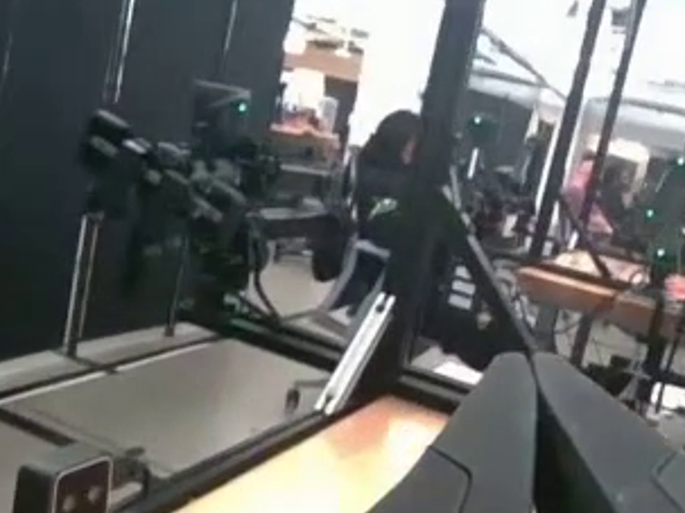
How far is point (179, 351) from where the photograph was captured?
155.72 inches

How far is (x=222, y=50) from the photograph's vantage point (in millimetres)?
3712

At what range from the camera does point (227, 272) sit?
98.2cm

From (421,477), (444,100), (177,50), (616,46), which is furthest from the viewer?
(177,50)

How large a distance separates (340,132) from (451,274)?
135.28 inches

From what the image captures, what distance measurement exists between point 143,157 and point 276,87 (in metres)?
3.452

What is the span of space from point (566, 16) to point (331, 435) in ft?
12.011

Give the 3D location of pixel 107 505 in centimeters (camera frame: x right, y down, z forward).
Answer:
(-14.4, 15.6, 47.8)

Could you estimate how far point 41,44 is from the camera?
2883 mm

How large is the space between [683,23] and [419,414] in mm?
3643

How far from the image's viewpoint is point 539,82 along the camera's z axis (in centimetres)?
381.9

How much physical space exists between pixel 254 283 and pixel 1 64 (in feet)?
7.166

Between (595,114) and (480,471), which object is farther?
(595,114)

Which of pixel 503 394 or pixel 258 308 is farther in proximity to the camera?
pixel 258 308

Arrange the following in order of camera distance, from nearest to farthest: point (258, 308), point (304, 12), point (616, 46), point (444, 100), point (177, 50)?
1. point (444, 100)
2. point (258, 308)
3. point (616, 46)
4. point (177, 50)
5. point (304, 12)

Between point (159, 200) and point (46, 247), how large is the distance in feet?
8.474

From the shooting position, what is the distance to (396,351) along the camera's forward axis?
85.1cm

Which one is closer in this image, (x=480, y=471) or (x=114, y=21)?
(x=480, y=471)

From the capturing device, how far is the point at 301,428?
2.320 feet

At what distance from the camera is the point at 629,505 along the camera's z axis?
0.061m

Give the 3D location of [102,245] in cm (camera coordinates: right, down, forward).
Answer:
(-105.8, -4.8, 348.3)

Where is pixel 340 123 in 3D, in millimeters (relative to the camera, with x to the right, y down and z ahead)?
(2, -755, 4241)

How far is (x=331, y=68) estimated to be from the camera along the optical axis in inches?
167.11
